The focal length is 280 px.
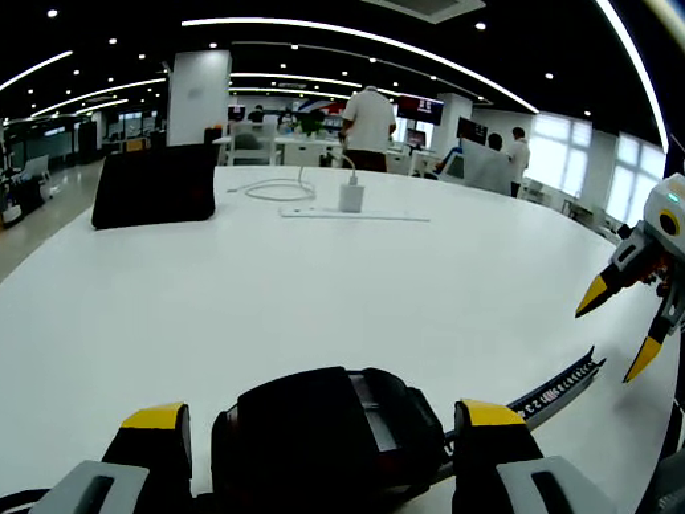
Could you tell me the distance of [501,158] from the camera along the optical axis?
1459 millimetres

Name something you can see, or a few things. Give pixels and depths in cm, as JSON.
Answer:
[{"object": "tape measure", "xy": [326, 443], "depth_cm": 6.1}]

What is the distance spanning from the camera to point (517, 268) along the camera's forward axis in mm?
401

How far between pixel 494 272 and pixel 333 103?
6.49 m

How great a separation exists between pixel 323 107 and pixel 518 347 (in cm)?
650.8

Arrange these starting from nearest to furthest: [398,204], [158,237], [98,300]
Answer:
[98,300], [158,237], [398,204]

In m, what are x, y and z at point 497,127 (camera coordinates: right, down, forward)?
(3.861, -3.247, 5.740)

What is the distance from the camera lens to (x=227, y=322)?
0.697 feet

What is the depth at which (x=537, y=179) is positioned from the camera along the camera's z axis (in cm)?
487.3

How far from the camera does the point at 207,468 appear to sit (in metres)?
0.10

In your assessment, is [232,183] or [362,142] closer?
[232,183]

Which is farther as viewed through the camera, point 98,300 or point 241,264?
point 241,264

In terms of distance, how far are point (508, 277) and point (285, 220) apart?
1.176 ft

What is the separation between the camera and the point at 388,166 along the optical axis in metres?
3.27

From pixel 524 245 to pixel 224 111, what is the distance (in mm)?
5917

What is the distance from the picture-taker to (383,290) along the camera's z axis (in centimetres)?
28.9

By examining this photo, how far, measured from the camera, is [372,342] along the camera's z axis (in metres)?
0.22

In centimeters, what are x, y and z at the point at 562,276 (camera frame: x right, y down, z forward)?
(41.0, 3.0, 40.8)
